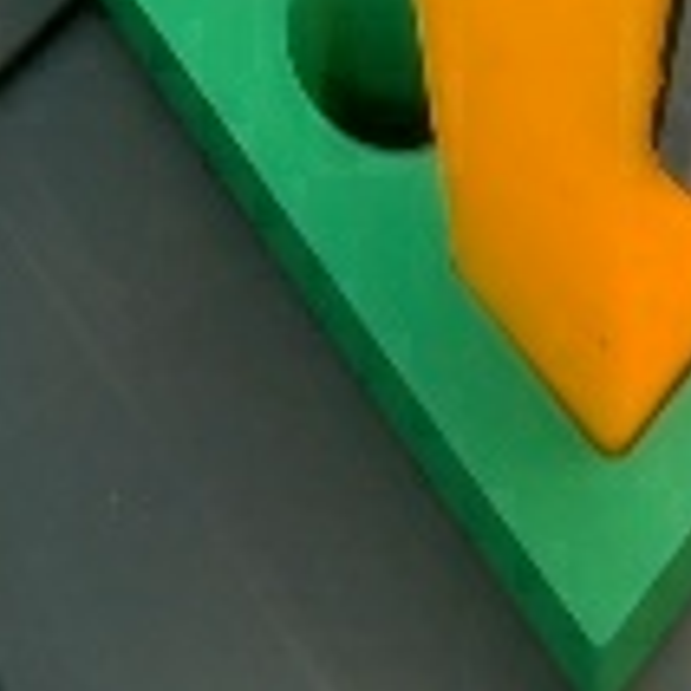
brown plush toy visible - false
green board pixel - 668,472
